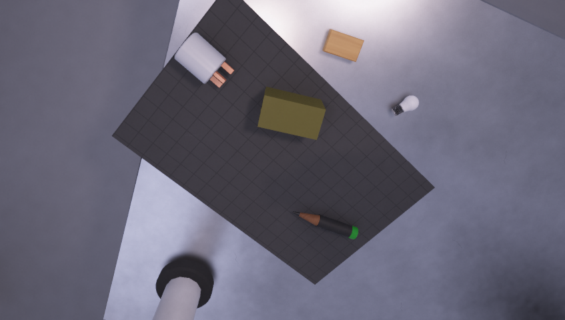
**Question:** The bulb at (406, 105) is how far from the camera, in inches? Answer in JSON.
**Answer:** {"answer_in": 17.0}

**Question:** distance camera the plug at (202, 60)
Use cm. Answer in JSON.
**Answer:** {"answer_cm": 38.1}

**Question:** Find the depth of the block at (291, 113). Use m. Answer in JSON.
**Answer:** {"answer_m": 0.400}

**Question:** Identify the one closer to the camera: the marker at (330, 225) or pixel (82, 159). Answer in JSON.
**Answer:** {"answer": "marker at (330, 225)"}

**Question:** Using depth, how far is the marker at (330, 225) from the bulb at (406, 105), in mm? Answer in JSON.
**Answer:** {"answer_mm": 197}

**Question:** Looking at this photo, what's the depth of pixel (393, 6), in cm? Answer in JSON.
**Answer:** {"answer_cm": 40.1}

